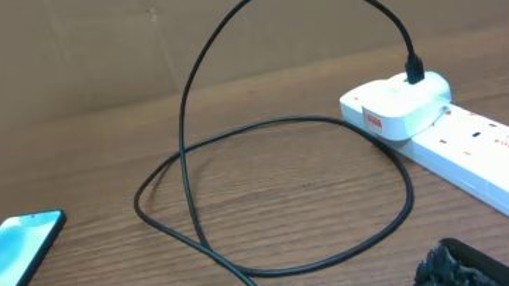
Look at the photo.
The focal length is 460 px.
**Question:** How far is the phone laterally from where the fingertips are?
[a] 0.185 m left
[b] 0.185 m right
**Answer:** [a] 0.185 m left

